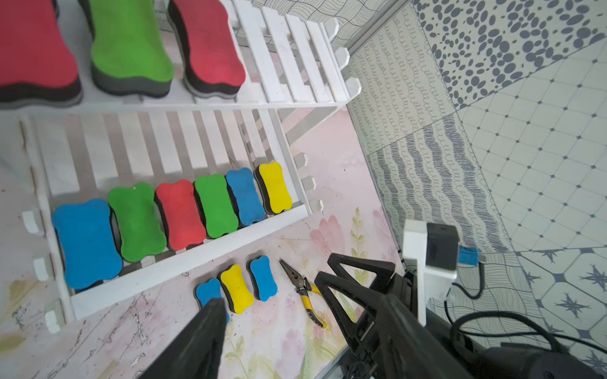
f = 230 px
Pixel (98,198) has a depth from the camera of 0.231 meters.
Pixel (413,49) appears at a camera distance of 0.647 meters.
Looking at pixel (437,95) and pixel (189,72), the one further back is pixel (437,95).
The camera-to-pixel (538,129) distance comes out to 0.492 meters.
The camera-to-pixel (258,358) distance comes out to 0.411 meters.
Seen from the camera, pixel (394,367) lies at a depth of 0.085 meters.
